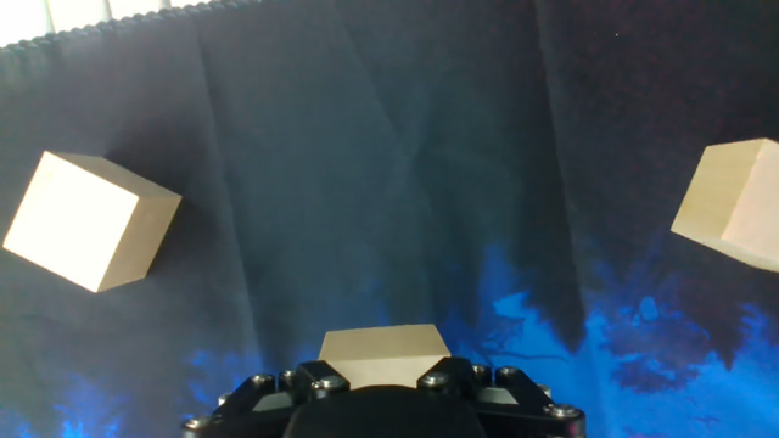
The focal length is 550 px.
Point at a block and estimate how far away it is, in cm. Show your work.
Location: (93, 218)
Endpoints: (64, 276), (118, 166)
Size in pixels = sqrt((118 - 64)^2 + (276 - 166)^2) = 123 px
Physical size: about 7.4 cm
Distance from the camera = focal length * physical size / size in pixels = 550 * 7.4 / 123 = 33.1 cm
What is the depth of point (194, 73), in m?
0.359
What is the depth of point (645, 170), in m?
0.354
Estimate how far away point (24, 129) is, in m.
0.363
